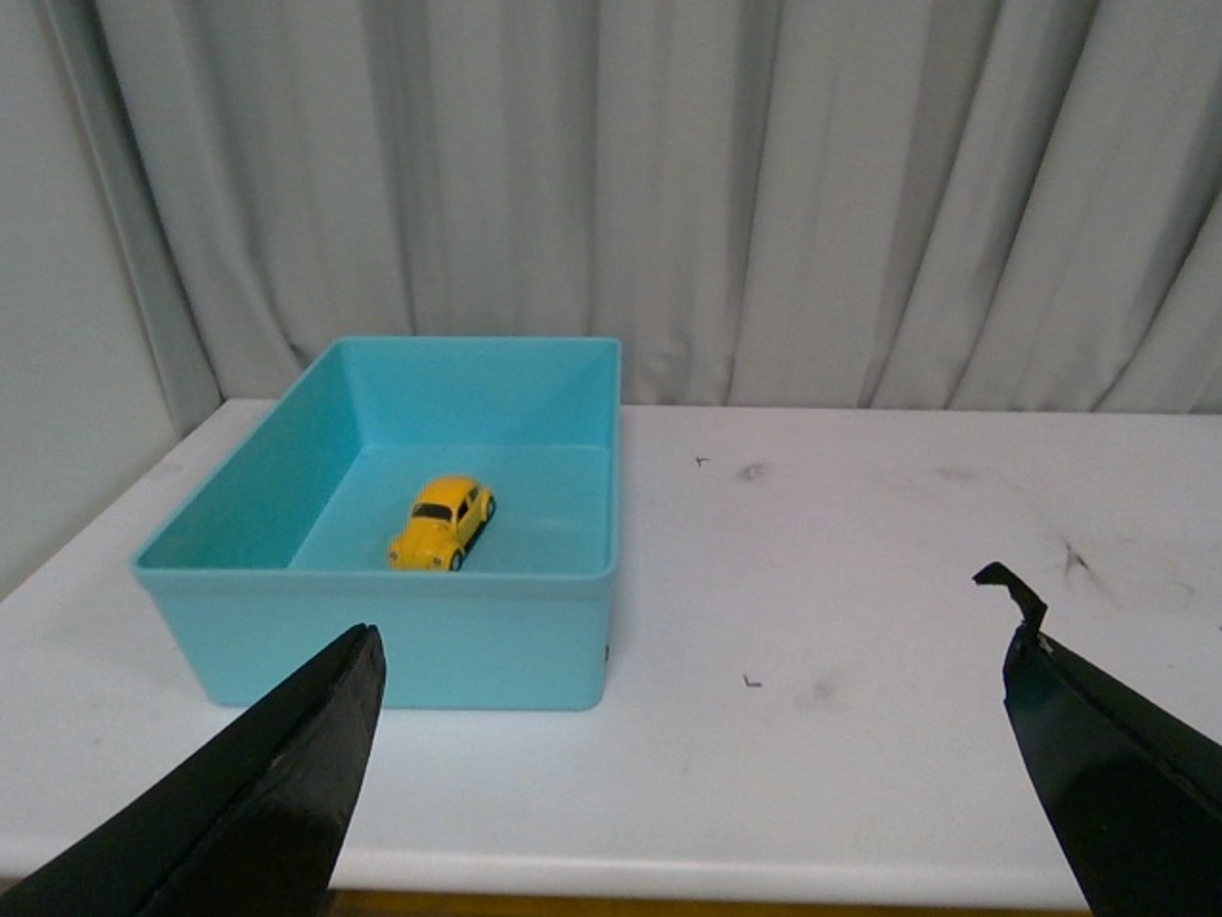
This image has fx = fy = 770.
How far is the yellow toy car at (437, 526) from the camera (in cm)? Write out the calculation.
Physical size ≈ 4.4 cm
Edges: (411, 510), (468, 545)
Size in the image = √((468 - 411)² + (545 - 510)²) = 67 px
Distance = focal length × physical size / size in the image = 770 × 4.4 / 67 = 50.6 cm
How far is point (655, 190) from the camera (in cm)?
60.2
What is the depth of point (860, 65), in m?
0.549
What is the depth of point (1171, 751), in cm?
7.5
